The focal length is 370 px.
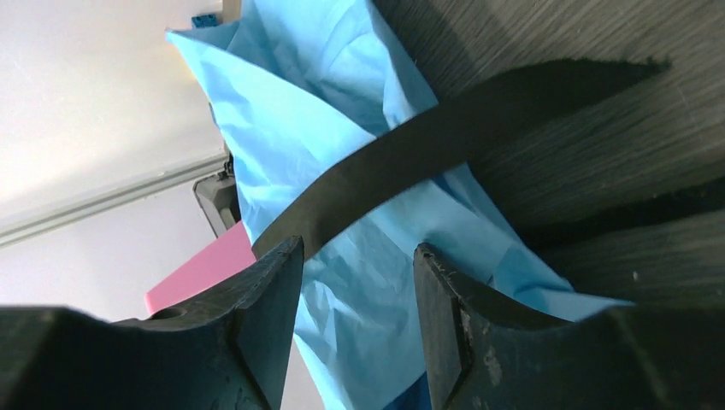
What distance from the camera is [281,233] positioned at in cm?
17.0

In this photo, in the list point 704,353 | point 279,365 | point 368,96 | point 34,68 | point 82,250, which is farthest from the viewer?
point 82,250

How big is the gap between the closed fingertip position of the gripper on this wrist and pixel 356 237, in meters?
0.023

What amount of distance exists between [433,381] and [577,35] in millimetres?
133

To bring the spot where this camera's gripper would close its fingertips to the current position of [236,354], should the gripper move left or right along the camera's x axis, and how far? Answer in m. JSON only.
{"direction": "left", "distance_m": 0.022}

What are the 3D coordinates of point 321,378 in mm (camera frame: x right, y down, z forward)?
(-20, 79, 169)

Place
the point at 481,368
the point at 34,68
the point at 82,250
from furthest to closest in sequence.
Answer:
the point at 82,250, the point at 34,68, the point at 481,368

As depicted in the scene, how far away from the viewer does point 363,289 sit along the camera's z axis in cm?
17.2

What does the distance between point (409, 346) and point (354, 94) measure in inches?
4.66

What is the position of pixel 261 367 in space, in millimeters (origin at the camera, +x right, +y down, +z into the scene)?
(-25, 38, 87)

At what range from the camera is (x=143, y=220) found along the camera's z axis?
82.5 centimetres

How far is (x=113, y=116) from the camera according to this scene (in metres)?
0.587

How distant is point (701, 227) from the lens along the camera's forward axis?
0.128 meters

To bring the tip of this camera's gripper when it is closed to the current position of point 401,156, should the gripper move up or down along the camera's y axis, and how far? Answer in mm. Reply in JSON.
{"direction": "up", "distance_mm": 35}

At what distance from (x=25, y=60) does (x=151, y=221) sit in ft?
1.515

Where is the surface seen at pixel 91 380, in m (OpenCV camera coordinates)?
(-0.029, 0.018, 0.038)

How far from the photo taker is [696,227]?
130mm

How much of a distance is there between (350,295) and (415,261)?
0.051 meters

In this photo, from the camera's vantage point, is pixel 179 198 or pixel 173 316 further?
pixel 179 198

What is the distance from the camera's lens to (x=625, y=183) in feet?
0.471

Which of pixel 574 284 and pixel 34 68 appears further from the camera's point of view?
pixel 34 68

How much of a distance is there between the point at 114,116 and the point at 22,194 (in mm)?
260

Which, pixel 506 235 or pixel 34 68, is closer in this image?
pixel 506 235

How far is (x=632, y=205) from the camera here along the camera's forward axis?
145mm

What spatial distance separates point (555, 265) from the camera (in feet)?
0.617

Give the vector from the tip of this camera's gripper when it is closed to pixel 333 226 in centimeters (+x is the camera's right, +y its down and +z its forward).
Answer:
(-1.0, -0.8, 0.2)

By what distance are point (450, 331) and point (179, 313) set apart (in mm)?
58
